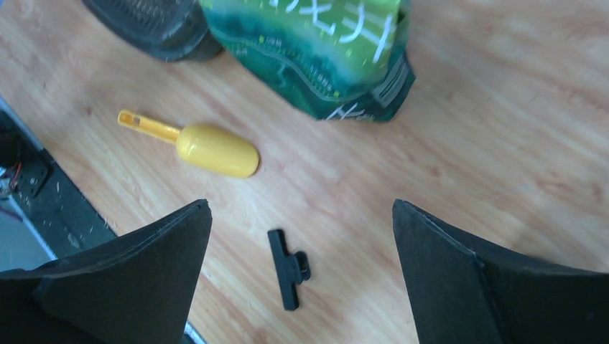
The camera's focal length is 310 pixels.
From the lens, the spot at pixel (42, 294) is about 0.053 m away.
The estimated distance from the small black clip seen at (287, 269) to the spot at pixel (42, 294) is 0.338 m.
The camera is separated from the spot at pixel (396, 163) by 0.350 m.
